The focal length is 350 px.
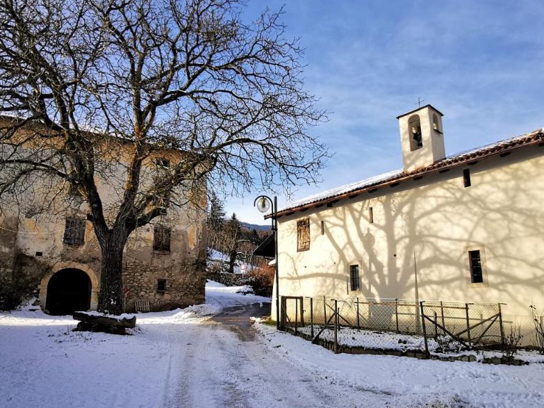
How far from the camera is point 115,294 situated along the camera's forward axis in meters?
11.2

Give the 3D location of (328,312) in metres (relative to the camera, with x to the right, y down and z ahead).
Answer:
(2.43, 4.74, 14.98)

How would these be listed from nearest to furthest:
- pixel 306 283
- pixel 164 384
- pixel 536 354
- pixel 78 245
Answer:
1. pixel 164 384
2. pixel 536 354
3. pixel 306 283
4. pixel 78 245

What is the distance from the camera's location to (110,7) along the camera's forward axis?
36.0 feet

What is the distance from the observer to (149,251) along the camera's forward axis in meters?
21.7

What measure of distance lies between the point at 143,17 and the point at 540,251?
13499 millimetres

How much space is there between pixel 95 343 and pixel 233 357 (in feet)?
11.9

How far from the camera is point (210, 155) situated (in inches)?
460

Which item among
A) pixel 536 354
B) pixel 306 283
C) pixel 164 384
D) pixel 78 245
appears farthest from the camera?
pixel 78 245

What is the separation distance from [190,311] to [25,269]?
8.86 meters

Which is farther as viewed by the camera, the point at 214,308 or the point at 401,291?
the point at 214,308

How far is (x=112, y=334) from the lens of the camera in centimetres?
1012

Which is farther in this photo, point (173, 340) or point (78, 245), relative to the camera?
point (78, 245)

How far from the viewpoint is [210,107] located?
12.4 meters

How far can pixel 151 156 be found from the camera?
11293mm

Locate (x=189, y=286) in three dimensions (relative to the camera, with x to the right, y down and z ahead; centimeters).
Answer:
(-526, 535, 2236)

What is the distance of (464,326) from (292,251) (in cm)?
869

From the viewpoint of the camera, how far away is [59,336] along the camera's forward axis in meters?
9.43

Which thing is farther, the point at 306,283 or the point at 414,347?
the point at 306,283

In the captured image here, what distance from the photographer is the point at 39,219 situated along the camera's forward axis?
19507 millimetres

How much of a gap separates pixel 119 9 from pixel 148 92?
2.53 m

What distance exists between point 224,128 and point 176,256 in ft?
42.5

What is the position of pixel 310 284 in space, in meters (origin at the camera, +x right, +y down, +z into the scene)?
(1.82, 3.83, 16.33)
